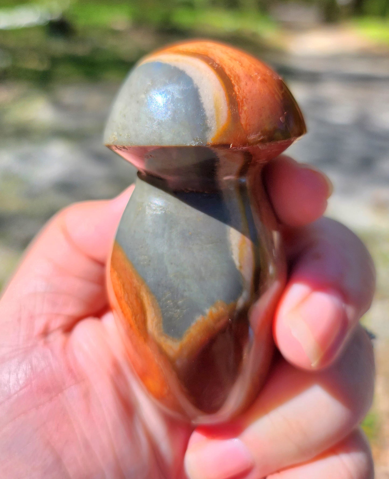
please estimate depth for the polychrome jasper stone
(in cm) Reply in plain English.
It's roughly 14.9 centimetres from the lens.

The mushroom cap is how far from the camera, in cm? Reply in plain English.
Maybe 13.9 centimetres.

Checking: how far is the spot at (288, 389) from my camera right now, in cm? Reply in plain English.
17.4 centimetres.

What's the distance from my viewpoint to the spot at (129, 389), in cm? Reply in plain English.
Somewhere near 19.2 centimetres.

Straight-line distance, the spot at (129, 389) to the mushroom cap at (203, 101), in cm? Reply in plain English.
They're about 8.9 centimetres apart.

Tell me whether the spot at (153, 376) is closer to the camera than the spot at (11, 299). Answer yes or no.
yes

